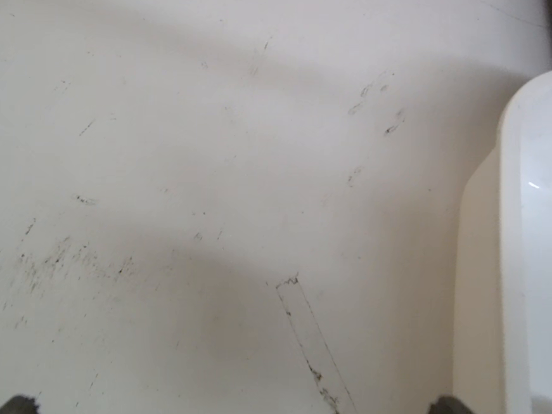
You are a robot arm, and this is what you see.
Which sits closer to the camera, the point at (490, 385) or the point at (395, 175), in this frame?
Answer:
the point at (490, 385)
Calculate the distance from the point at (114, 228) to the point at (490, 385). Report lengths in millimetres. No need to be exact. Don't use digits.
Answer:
one hundred seventy-seven millimetres
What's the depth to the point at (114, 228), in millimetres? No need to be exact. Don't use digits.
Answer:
two hundred nineteen millimetres
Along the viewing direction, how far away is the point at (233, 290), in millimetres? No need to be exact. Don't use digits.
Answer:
two hundred fifteen millimetres
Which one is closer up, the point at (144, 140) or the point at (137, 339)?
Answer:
the point at (137, 339)
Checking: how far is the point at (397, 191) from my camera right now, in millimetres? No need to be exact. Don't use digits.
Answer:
two hundred forty-nine millimetres
